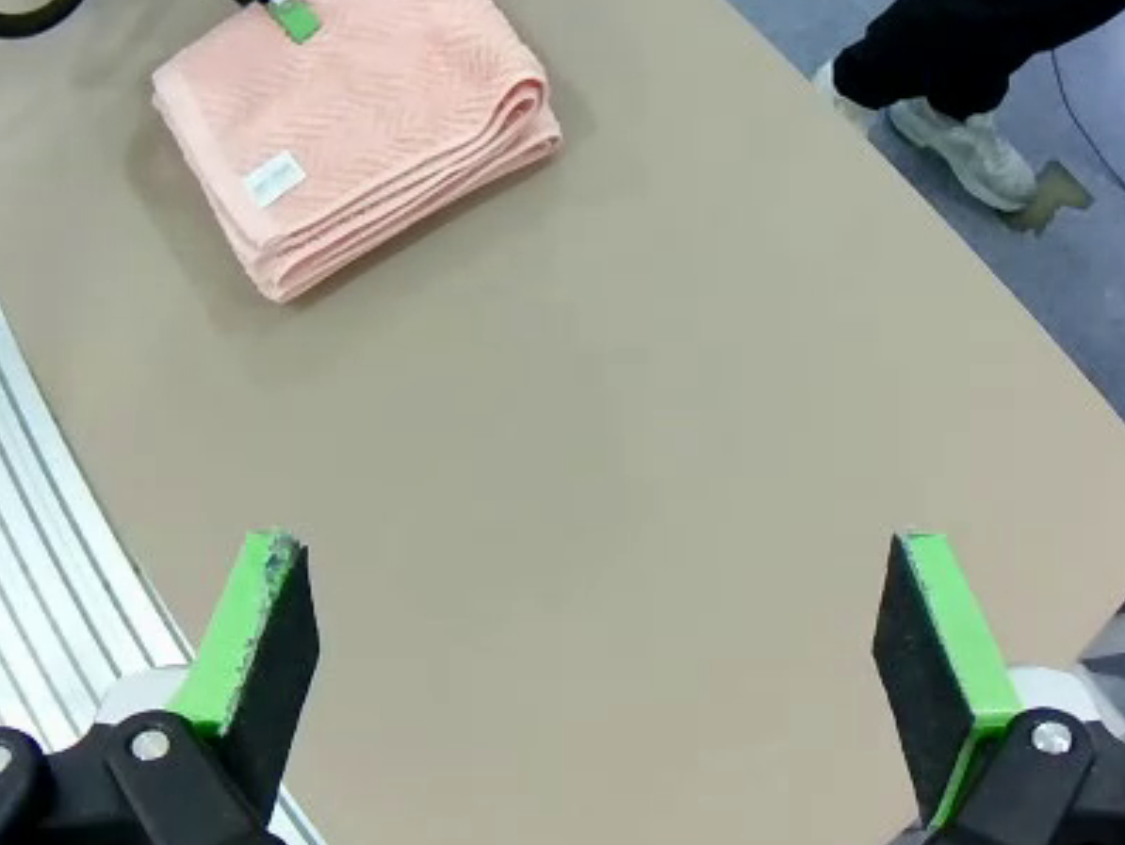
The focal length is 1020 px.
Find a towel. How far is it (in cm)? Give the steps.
Pixel: (332, 139)
Opposite edges: (206, 188), (507, 20)
Size in the image = √((507 - 206)² + (188 - 20)²) = 345 px
Real size ≈ 24.3 cm
Depth = focal length × real size / size in the image = 1020 × 24.3 / 345 = 71.8 cm
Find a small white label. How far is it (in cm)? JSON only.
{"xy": [275, 173], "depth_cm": 66.7}
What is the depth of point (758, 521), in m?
0.633
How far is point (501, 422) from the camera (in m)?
0.657
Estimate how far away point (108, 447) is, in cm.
64.3
